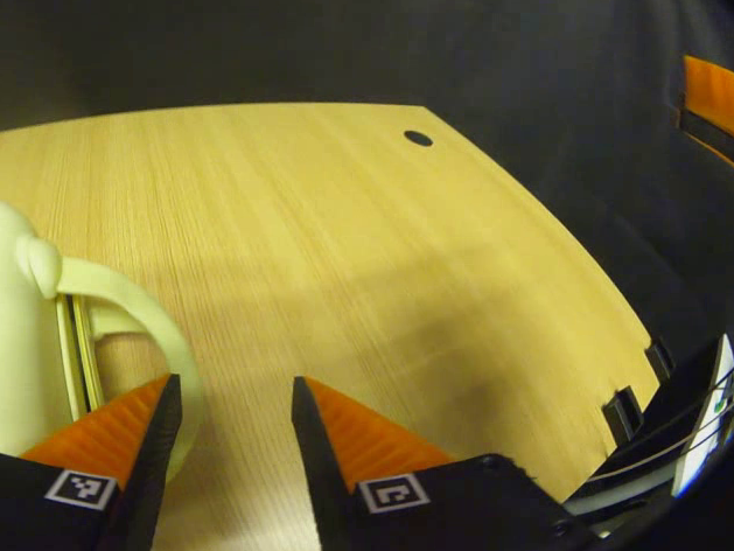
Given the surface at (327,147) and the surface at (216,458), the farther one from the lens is the surface at (327,147).
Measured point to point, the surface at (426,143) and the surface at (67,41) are 0.584 m apart.
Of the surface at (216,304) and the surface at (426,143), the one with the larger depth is the surface at (426,143).
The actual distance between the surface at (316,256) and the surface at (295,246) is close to 0.023 m.
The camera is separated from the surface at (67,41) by 0.278 m.
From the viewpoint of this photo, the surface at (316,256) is 0.352 m away.
